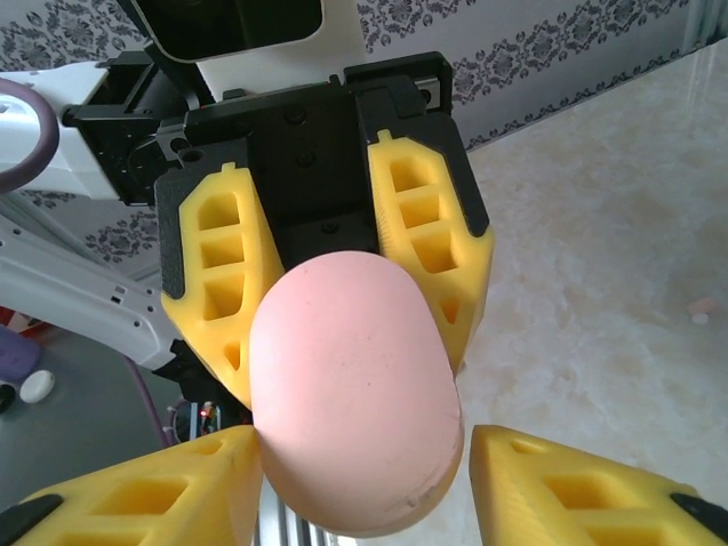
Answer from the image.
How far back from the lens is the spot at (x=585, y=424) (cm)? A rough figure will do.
39 cm
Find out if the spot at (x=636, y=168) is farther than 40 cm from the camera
yes
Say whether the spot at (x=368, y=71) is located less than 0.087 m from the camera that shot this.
no
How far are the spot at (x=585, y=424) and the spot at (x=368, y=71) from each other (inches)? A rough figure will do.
15 in
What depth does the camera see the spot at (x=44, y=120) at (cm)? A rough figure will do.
22 cm
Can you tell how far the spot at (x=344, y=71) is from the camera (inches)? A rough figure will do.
6 in
